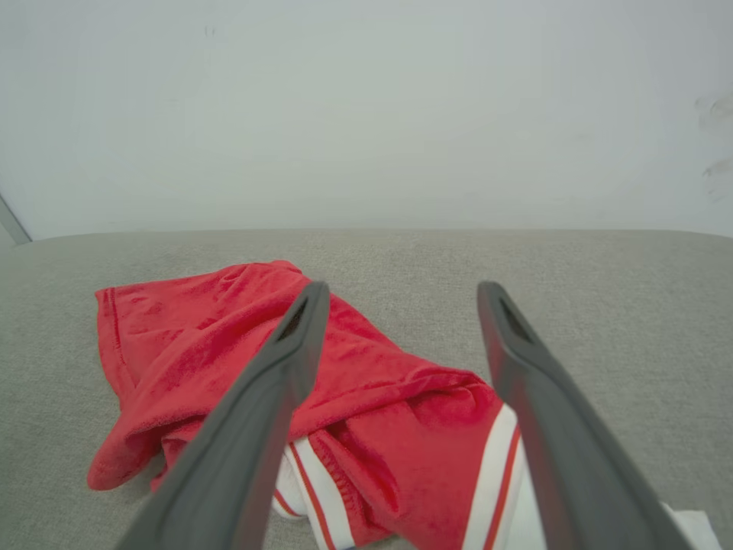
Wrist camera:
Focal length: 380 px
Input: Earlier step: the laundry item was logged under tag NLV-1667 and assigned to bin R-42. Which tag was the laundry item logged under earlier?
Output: It was logged under tag NLV-1667.
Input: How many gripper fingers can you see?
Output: There are two gripper fingers.
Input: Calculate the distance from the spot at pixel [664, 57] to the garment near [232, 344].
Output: around 625 mm
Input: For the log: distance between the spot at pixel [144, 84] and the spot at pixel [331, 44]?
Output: around 340 mm
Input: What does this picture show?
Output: It shows a robot gripper's two fingers over a rumpled red garment with white striped trim on a grey surface.
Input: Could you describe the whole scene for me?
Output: A crumpled red piece of fabric with white and red striped bands lies on a flat grey surface. Two dark grey gripper fingers reach in from the bottom of the view, partly covering the fabric. Behind the surface is a plain pale wall with a few faint marks on the right.
